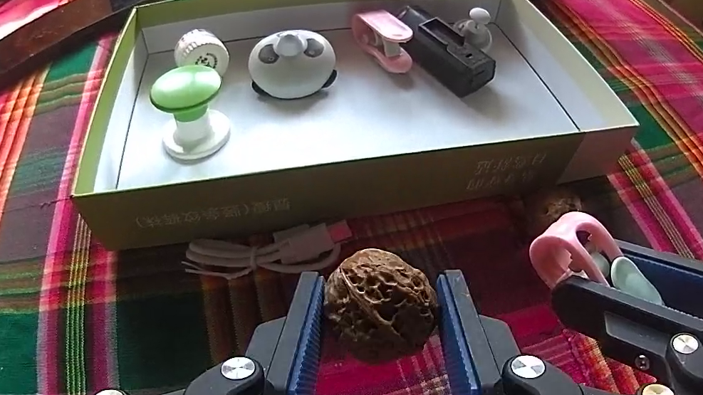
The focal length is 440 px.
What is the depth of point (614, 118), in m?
0.196
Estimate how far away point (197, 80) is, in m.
0.178
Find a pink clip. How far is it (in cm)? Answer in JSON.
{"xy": [377, 30], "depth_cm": 22.9}
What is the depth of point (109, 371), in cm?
12.5
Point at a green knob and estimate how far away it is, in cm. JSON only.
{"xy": [184, 91], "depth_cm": 17.3}
